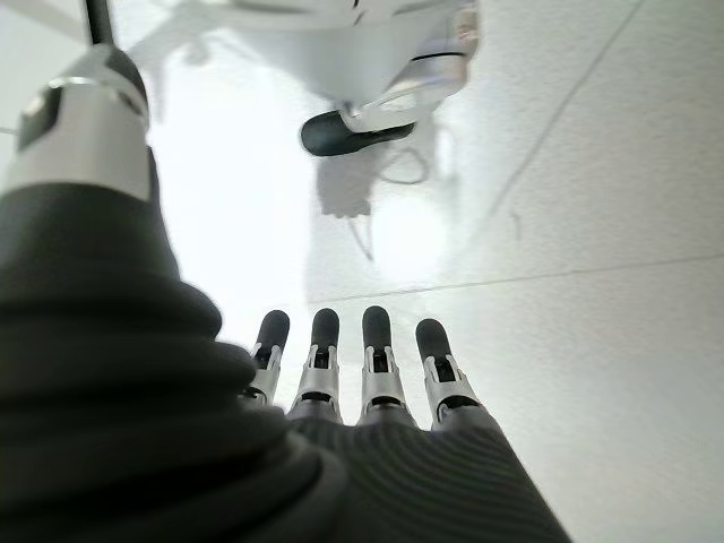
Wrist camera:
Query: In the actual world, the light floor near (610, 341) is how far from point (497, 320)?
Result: It's about 181mm.
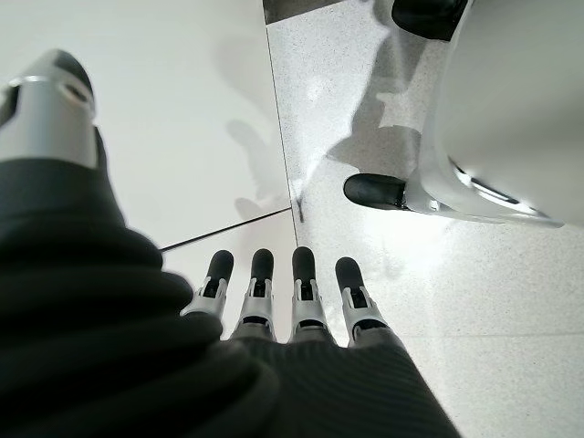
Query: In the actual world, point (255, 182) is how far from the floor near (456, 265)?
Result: It's about 444mm.
